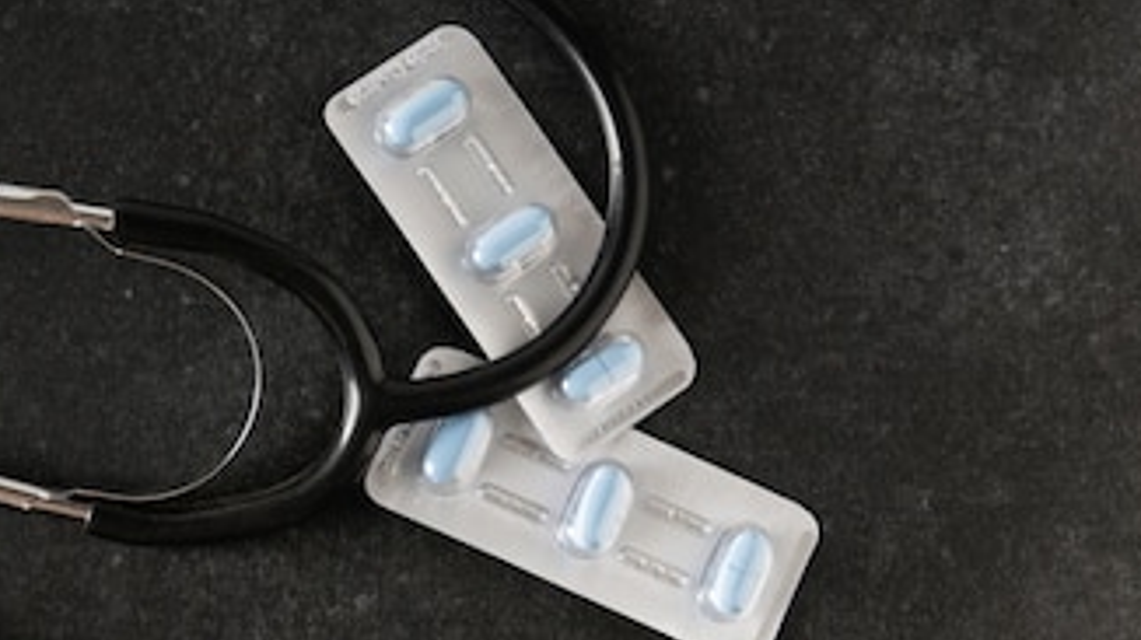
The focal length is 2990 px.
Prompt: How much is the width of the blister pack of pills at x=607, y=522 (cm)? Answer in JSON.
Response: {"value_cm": 3.6}

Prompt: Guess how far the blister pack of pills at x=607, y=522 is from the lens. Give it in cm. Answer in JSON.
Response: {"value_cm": 62.1}

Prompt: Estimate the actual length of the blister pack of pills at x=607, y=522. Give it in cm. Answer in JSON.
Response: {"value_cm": 9.1}

